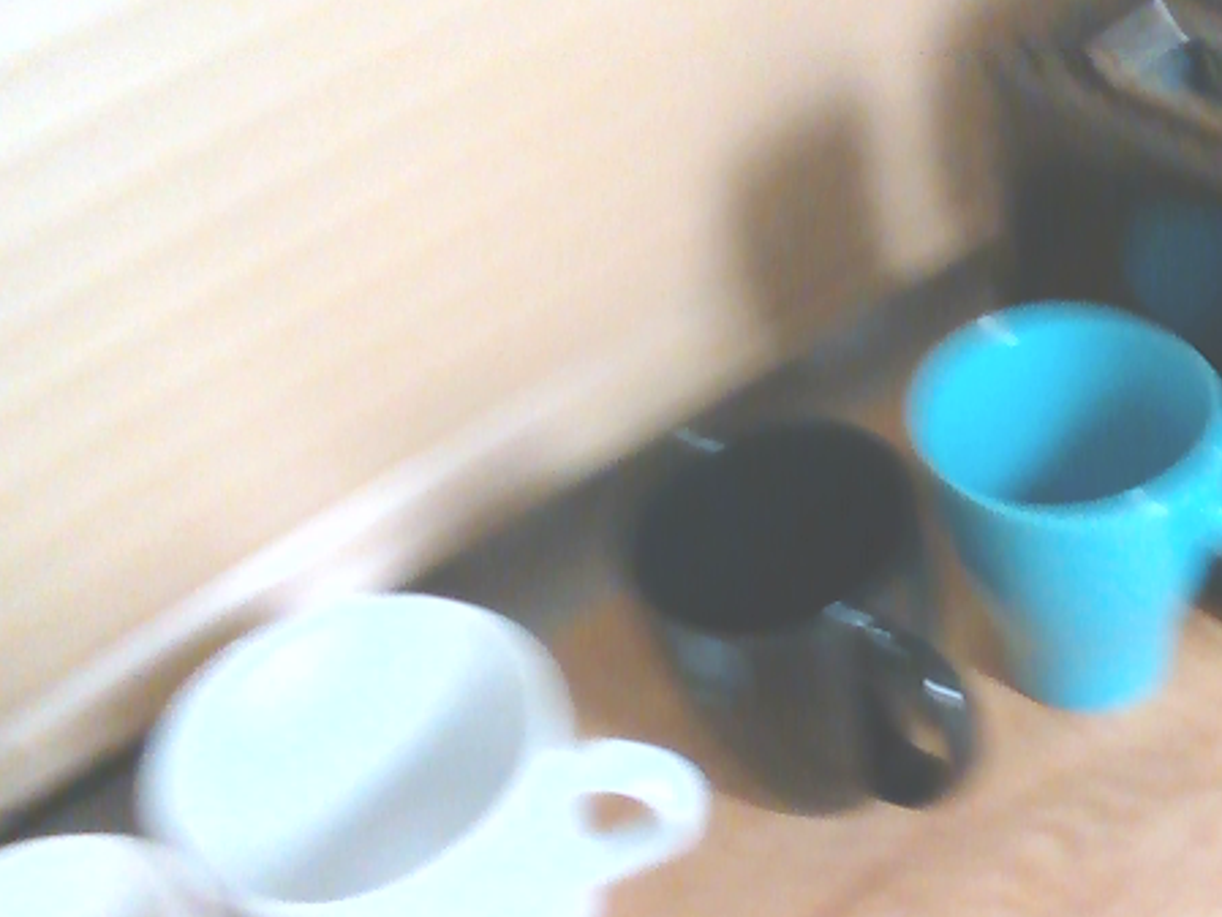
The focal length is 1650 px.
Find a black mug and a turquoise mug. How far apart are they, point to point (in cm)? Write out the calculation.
Black mug: pixel (782, 559), depth: about 48.4 cm
Turquoise mug: pixel (1084, 442), depth: about 48.1 cm
Difference across the image: about 9.5 cm
Depth difference = 48.4 - 48.1 = 0.3 cm
Total distance = sqrt(difference across the image^2 + depth difference^2) = sqrt(9.5^2 + 0.3^2) = 9.5 cm
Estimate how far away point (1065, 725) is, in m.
0.49
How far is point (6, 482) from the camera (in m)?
0.46
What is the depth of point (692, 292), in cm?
58.5
